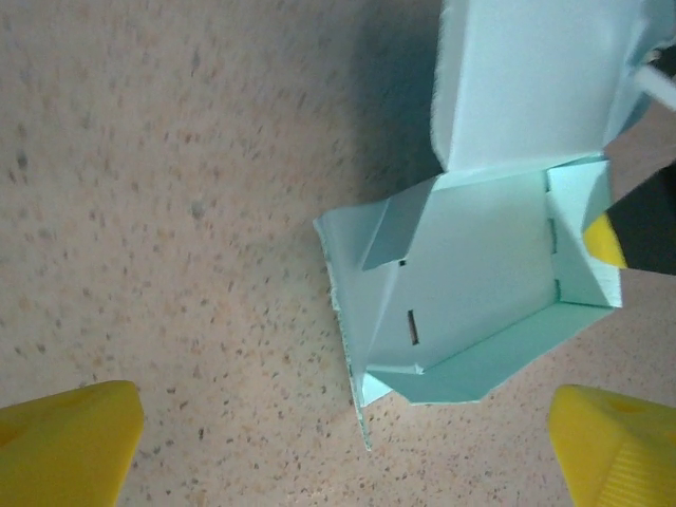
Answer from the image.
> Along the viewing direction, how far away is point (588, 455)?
8 cm
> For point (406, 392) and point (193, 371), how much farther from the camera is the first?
3 cm
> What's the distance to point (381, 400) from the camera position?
22 cm
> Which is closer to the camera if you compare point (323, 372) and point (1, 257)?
point (1, 257)
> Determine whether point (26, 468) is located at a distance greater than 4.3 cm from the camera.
yes
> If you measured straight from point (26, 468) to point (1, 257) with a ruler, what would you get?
11 cm
